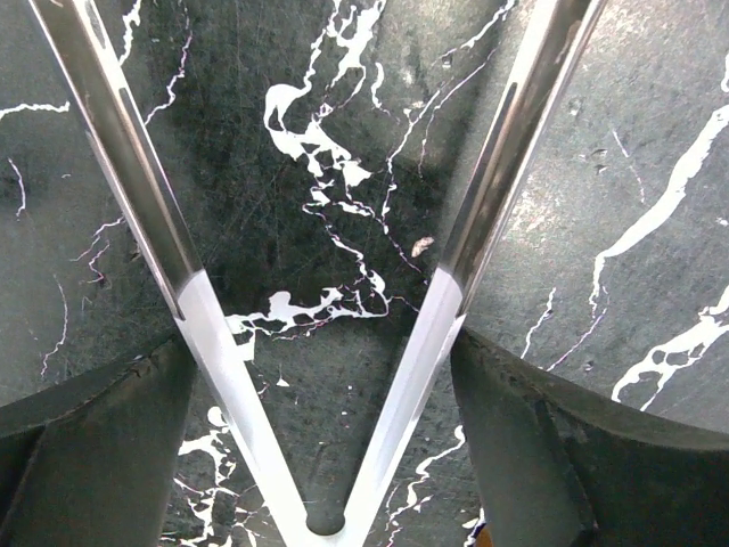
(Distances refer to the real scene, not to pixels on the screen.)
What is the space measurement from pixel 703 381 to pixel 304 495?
14.8 cm

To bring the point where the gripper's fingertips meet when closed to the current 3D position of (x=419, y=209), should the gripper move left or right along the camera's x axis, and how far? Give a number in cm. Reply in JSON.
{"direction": "right", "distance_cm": 2.7}

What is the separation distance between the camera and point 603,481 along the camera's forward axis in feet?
0.228

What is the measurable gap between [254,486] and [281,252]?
106 mm

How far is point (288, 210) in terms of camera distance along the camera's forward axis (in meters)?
0.127

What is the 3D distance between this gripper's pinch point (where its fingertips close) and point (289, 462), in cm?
6.3

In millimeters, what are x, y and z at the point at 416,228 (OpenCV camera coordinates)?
(14, -12, 133)

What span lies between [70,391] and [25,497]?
0.096ft

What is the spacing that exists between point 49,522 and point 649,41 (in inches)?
5.74

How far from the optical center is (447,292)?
5.32 inches

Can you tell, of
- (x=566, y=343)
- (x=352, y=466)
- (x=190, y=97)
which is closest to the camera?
(x=190, y=97)

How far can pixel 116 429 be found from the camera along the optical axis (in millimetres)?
90

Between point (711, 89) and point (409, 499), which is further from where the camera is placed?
point (409, 499)

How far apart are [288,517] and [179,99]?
0.156m

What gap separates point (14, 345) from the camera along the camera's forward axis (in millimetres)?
146

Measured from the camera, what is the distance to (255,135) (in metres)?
0.117

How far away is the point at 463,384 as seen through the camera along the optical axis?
0.137m

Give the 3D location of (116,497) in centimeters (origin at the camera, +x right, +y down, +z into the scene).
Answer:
(-4.7, 4.3, 9.0)

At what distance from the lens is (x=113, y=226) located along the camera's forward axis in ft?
0.415

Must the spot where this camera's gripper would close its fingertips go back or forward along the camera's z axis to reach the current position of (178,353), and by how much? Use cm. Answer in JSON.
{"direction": "back", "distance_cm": 2.1}

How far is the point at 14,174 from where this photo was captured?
4.63 inches

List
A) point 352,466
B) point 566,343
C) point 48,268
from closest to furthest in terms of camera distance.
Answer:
point 48,268 → point 566,343 → point 352,466

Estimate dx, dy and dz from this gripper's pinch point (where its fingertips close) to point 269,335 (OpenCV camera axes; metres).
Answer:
(-0.016, 0.000, 0.001)

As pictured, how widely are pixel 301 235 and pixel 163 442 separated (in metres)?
0.062

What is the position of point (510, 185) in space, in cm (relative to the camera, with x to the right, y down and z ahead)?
(3.5, -2.1, 12.0)

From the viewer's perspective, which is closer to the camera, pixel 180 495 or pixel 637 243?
pixel 637 243

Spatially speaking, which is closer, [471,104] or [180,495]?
[471,104]
